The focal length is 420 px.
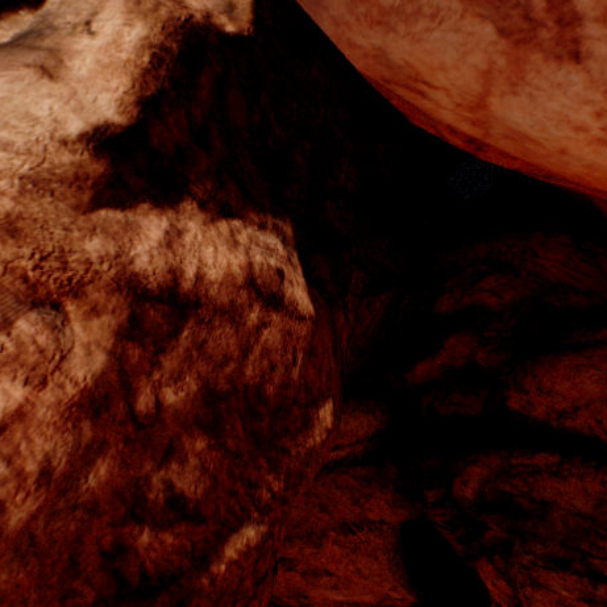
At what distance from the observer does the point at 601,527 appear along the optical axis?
264 inches

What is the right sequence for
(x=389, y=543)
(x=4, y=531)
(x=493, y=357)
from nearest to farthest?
1. (x=4, y=531)
2. (x=493, y=357)
3. (x=389, y=543)

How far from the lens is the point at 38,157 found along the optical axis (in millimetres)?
4037

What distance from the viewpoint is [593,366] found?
6899mm

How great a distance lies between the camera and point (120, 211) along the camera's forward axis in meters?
4.64

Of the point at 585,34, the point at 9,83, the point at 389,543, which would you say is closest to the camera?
the point at 585,34

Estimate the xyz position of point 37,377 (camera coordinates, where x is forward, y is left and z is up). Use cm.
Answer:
(372, 214, -57)

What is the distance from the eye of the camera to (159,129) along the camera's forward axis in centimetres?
498

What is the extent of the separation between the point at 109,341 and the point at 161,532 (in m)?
2.08

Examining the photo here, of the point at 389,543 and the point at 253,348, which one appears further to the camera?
the point at 389,543

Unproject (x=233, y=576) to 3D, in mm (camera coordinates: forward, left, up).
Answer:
(5793, 834, -3371)

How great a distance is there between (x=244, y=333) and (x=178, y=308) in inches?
40.2

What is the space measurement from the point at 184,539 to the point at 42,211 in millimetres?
3689

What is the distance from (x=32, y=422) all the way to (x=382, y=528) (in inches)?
443

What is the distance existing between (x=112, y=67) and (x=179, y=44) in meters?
0.91

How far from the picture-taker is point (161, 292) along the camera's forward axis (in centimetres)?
470

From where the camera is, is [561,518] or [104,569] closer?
[104,569]

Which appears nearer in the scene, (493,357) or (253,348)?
(253,348)

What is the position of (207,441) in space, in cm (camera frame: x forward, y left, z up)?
(523, 109, -157)

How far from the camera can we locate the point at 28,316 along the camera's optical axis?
3771 mm

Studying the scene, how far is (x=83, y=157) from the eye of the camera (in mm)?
4326

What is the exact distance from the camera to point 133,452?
4.43 meters

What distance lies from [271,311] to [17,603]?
3.68 meters
